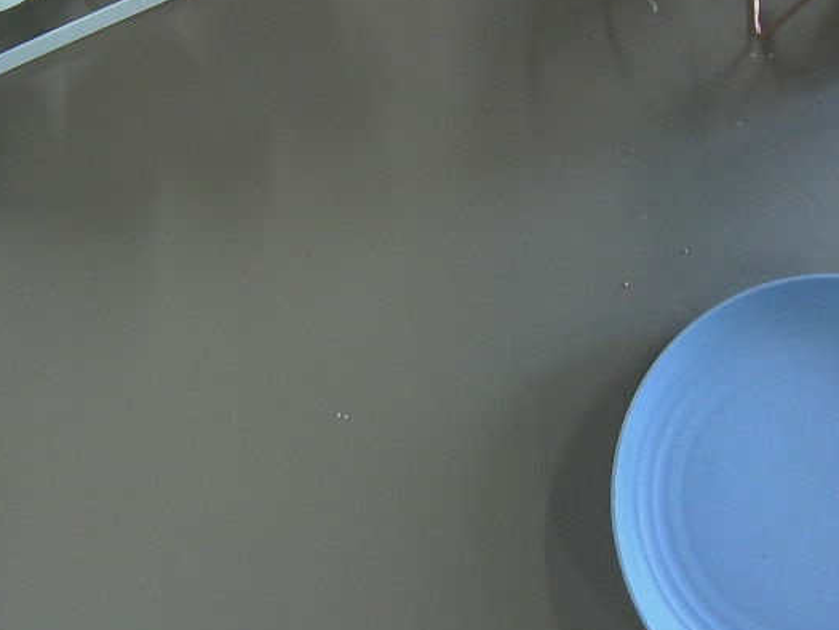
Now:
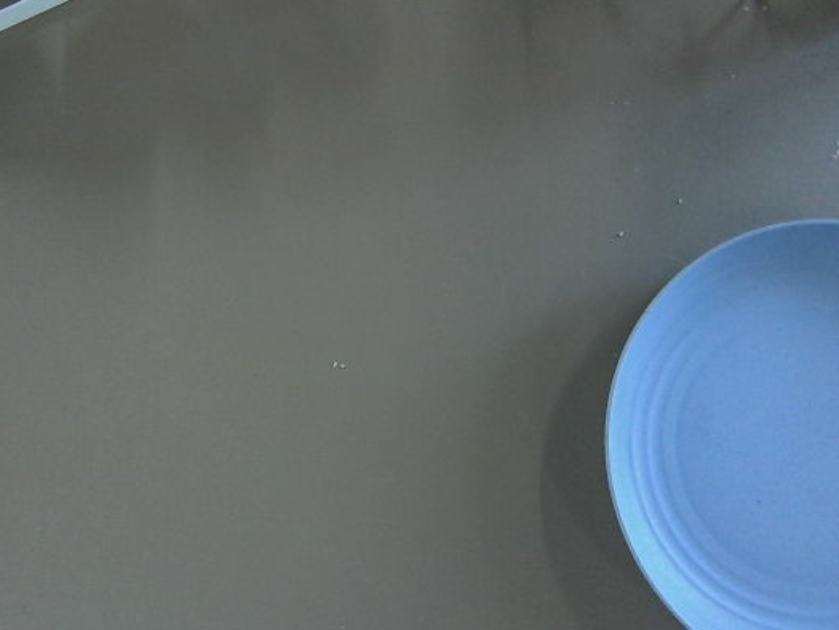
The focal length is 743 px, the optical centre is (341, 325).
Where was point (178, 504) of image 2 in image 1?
[179, 557]
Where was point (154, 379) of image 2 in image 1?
[155, 429]
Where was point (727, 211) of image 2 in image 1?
[734, 261]
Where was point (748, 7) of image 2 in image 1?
[755, 54]
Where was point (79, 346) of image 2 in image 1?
[79, 395]
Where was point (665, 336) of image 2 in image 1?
[671, 389]
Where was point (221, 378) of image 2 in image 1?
[223, 428]
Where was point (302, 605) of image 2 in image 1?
out of view
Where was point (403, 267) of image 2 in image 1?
[407, 316]
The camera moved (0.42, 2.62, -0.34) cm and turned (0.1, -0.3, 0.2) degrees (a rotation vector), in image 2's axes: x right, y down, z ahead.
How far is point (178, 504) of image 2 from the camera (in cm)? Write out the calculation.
Match in image 1: (179, 557)
Lens distortion: small
Without the rotation = (179, 557) rotated by (-0.1, 0.3, -0.2) degrees = (184, 559)
Parallax in y = 559 − 504 = 55 px
Pixels from centre = 559 − 325 = 234 px
Depth = (focal length × move down − pixels from centre × move ahead) / parallax = (743 × 2.62 − 234 × (-0.34)) / 55 = (1946.66 − (-79.56)) / 55 = 2026.22 / 55 = 36.8 cm
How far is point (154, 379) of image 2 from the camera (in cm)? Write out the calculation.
Match in image 1: (155, 429)
Lens distortion: small
Without the rotation = (155, 429) rotated by (-0.1, 0.3, -0.2) degrees = (159, 431)
Parallax in y = 431 − 379 = 52 px
Pixels from centre = 431 − 325 = 106 px
Depth = (focal length × move down − pixels from centre × move ahead) / parallax = (743 × 2.62 − 106 × (-0.34)) / 52 = (1946.66 − (-36.04)) / 52 = 1982.7 / 52 = 38.1 cm
